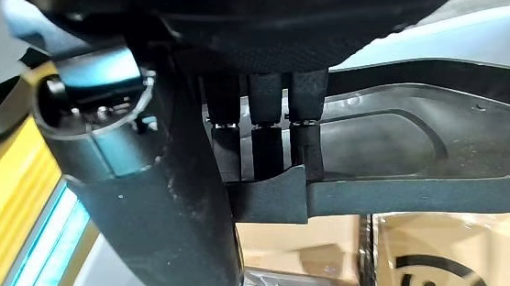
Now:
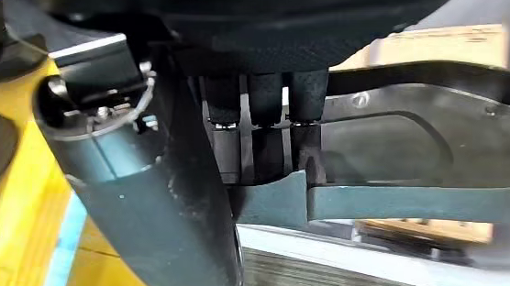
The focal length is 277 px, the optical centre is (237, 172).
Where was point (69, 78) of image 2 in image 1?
on the gripper
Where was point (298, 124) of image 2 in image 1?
moved
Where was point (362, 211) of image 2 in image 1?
moved
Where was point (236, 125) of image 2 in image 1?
moved
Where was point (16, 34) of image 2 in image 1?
moved
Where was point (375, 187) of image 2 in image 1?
moved
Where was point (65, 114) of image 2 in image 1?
on the gripper
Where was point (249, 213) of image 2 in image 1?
moved
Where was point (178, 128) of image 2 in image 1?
on the gripper
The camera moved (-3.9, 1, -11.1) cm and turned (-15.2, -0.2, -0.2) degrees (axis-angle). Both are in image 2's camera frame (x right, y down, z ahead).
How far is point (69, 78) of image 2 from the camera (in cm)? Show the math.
Match in image 1: it moves with the camera, so can't triangulate
Depth ≈ 5.2 cm
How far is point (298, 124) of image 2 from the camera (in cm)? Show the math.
Match in image 1: it moved, so can't triangulate
Depth ≈ 11.8 cm
